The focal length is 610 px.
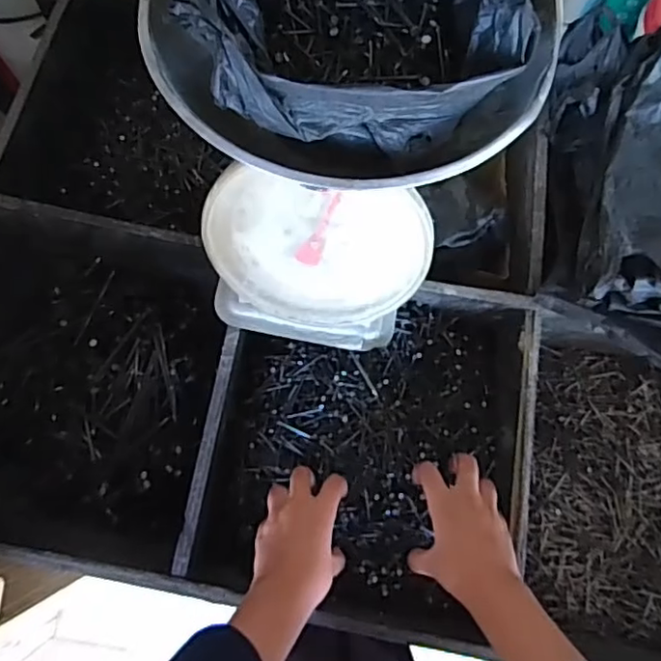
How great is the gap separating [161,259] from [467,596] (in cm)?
49.0

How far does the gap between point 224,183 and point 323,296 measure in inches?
5.59

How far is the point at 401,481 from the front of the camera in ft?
1.998

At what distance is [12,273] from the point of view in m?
0.700

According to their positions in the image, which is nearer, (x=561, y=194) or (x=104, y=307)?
(x=561, y=194)

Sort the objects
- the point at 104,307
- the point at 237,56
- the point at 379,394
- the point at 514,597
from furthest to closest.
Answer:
1. the point at 104,307
2. the point at 379,394
3. the point at 514,597
4. the point at 237,56

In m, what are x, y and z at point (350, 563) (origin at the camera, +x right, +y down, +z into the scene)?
(0.017, 0.204, 0.595)

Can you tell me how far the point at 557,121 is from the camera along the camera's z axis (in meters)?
0.634

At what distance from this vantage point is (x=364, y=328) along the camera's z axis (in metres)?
0.588

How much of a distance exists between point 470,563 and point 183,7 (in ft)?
1.456

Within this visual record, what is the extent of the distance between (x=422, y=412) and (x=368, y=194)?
266 mm

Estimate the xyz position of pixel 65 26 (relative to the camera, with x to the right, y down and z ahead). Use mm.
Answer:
(-323, -372, 673)

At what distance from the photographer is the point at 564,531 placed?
2.313 ft

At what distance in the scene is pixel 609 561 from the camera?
0.690 metres

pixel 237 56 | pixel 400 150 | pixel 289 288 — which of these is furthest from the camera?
pixel 289 288

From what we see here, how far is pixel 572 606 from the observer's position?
2.255ft

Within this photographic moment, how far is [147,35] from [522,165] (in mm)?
480

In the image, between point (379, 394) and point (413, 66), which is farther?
point (379, 394)

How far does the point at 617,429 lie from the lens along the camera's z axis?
2.381 feet

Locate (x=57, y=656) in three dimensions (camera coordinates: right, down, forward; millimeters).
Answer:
(-513, 590, 1223)

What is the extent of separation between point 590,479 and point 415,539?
241 mm

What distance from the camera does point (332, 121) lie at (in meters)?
0.300
